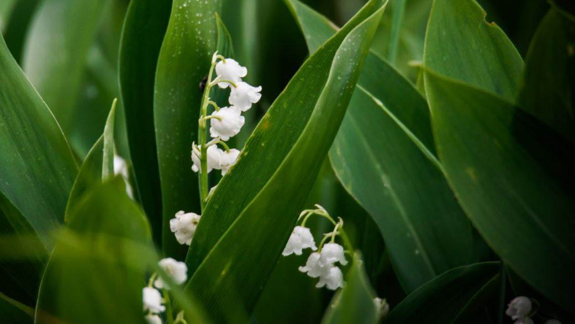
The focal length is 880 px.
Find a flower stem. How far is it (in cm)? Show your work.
Position in the image: (204, 135)
Endpoints: (202, 211), (215, 52)
Size in the image = √((215 − 202)² + (211 − 52)²) = 160 px
Actual size ≈ 4.1 cm
Distance from the camera = focal length × actual size ÷ size in the image = 880 × 4.1 ÷ 160 = 22.5 cm
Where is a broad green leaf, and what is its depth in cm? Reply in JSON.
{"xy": [283, 187], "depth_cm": 20.9}
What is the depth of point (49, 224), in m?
0.243
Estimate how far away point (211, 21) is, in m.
0.271
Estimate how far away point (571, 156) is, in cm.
21.5
